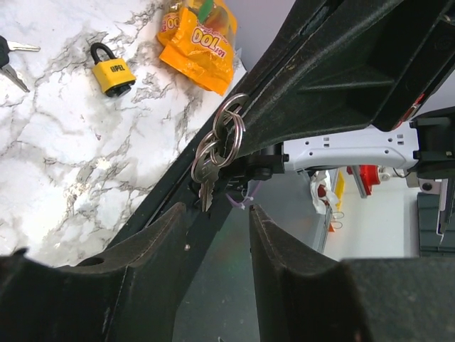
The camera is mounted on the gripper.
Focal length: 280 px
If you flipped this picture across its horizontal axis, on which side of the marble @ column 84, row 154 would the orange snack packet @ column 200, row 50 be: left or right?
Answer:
Right.
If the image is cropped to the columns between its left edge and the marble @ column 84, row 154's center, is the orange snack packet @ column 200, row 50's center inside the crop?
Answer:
No.
